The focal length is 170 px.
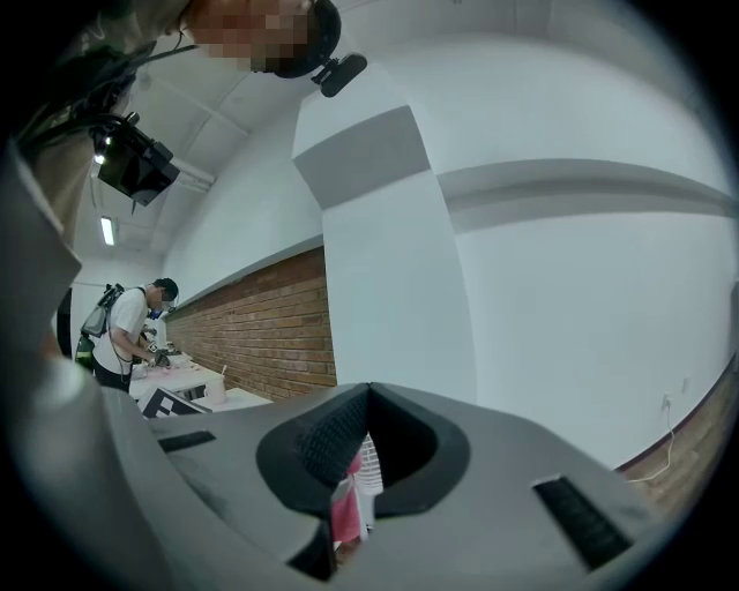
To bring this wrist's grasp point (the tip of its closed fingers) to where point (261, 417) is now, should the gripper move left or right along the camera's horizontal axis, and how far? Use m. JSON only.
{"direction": "left", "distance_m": 0.039}

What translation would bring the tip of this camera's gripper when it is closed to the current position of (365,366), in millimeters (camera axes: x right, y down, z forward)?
(1, 153, 375)

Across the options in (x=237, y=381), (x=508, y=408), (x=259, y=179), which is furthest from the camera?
(x=237, y=381)

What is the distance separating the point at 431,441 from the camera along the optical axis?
0.053 metres

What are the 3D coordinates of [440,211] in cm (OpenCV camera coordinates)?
(19.8, -22.7, 42.5)

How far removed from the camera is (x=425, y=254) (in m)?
0.436

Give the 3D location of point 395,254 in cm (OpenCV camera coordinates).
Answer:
(7.7, -11.3, 47.0)

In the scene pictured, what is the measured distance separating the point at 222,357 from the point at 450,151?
1.978m

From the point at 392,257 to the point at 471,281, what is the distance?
0.301 meters

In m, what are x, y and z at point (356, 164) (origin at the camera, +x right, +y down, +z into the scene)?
(-0.035, -0.406, 0.464)

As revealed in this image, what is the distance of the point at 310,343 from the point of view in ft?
2.652

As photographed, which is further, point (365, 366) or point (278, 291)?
point (278, 291)

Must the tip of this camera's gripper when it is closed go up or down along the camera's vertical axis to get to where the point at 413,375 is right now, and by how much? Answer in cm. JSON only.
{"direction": "down", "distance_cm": 15.7}

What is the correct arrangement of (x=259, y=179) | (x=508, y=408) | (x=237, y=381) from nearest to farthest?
(x=508, y=408), (x=259, y=179), (x=237, y=381)

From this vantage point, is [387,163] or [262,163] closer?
[387,163]

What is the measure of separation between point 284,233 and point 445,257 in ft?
2.282

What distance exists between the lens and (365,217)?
51.7 centimetres

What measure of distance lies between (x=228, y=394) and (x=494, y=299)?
1186mm

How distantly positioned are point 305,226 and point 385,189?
1.232ft

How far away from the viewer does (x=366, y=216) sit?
1.691 ft

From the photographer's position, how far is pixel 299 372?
0.826 metres

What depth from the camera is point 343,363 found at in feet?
1.682

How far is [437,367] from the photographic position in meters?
0.401

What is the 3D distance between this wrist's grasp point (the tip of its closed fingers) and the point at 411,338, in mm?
355

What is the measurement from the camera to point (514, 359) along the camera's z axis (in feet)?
1.507

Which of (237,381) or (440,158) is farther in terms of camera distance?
(237,381)

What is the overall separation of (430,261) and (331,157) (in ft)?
1.442
